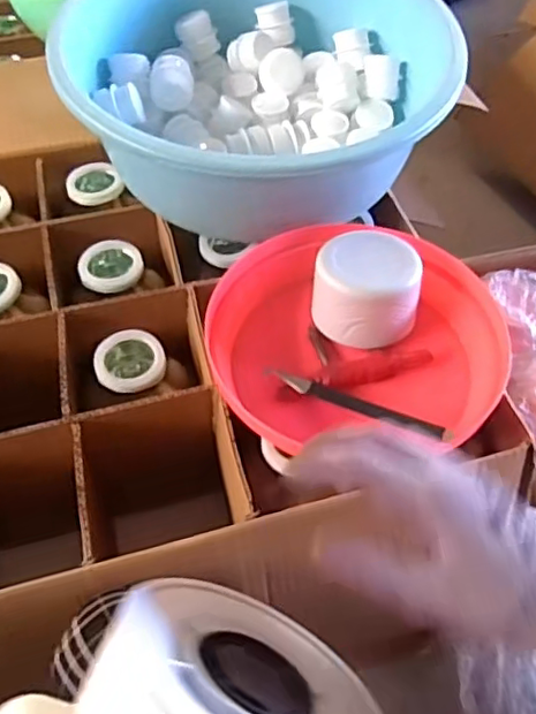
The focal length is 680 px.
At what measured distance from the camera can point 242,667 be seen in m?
0.30

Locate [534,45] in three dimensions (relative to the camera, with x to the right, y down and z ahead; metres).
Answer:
(0.505, -0.591, 1.268)

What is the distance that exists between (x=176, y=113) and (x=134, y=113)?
0.06 metres

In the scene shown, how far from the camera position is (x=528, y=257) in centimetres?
85.9

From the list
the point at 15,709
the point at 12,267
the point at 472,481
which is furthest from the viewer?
the point at 12,267

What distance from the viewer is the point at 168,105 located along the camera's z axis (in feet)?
2.23

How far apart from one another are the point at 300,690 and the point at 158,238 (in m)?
0.48

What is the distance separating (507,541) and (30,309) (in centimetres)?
48.9

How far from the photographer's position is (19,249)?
0.64 metres

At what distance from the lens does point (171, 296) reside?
61.2cm

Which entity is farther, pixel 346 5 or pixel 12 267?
pixel 346 5

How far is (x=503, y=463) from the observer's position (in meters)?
0.51

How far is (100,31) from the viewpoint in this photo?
0.66 metres

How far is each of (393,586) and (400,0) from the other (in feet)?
1.94

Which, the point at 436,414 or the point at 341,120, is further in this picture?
the point at 341,120

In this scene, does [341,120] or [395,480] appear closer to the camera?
[395,480]

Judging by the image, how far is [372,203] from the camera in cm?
65.9

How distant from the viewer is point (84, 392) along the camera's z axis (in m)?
0.60

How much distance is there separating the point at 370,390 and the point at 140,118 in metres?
0.35

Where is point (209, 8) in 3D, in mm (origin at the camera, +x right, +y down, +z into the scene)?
(-64, -379, 729)

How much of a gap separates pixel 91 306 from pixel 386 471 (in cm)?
35.9

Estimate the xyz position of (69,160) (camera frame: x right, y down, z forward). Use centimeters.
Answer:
(-20.6, -20.5, 70.2)

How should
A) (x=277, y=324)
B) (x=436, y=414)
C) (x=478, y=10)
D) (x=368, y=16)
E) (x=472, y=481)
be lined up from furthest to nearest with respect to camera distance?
(x=478, y=10) → (x=368, y=16) → (x=277, y=324) → (x=436, y=414) → (x=472, y=481)
